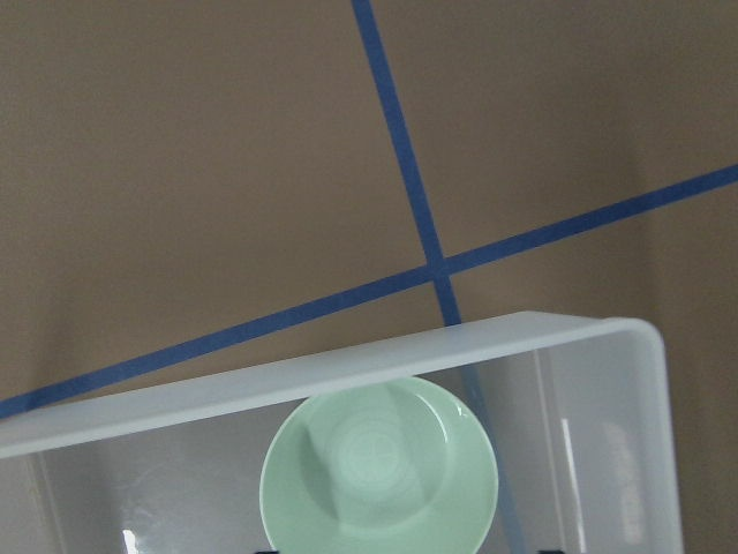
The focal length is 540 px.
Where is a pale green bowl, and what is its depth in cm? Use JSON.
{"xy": [377, 468], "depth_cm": 31.2}
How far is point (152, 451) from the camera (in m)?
0.302
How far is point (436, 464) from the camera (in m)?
0.313
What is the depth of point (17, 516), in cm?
29.9
